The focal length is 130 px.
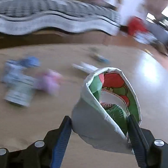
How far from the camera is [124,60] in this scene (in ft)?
1.889

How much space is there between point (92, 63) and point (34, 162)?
18.03 inches

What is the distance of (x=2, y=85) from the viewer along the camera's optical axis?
0.334 m

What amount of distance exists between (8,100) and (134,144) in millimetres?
322

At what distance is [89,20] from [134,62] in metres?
0.643

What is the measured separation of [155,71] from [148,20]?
241.4cm

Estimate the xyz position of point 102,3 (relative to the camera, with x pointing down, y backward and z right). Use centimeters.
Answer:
(-81.9, -116.8, 16.9)

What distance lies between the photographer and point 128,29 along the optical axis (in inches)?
88.48

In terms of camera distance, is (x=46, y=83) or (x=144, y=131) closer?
(x=144, y=131)

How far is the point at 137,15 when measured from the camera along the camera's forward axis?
2.162 m

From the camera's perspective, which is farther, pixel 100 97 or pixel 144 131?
pixel 100 97

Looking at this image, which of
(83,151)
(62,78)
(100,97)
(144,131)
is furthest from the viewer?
(62,78)

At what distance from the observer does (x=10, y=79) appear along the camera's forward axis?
0.325 metres

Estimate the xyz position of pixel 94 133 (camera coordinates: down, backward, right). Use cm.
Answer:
(4.0, -10.0, 0.7)

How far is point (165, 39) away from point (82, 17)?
6.752 feet

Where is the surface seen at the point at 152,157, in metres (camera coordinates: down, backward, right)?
(0.044, -0.062, 0.039)

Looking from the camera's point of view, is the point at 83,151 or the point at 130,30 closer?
the point at 83,151

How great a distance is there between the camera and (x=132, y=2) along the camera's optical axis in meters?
1.898

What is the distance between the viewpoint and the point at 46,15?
2.787 feet

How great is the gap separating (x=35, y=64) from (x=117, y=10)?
112.1 centimetres

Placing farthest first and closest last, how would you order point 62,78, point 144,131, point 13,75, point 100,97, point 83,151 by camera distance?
point 62,78
point 13,75
point 83,151
point 100,97
point 144,131

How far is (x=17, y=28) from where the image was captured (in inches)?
31.08

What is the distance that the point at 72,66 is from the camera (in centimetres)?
46.2
